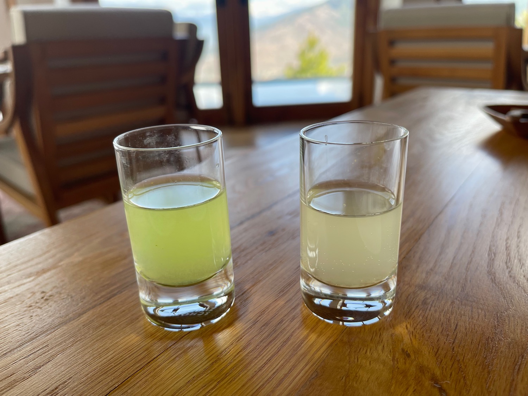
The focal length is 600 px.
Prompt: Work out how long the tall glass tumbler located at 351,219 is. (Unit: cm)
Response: 8.5 centimeters

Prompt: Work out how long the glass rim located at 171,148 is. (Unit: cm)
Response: 4.6 centimeters

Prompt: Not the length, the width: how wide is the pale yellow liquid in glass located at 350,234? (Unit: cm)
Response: 4.1 centimeters

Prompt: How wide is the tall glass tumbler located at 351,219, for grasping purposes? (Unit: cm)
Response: 4.1 centimeters

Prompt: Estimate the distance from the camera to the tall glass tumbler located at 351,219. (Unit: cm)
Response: 24.3 centimeters

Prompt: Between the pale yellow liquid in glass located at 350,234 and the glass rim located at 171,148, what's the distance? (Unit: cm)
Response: 8.0 centimeters

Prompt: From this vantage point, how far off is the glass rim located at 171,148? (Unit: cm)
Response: 23.8 centimeters

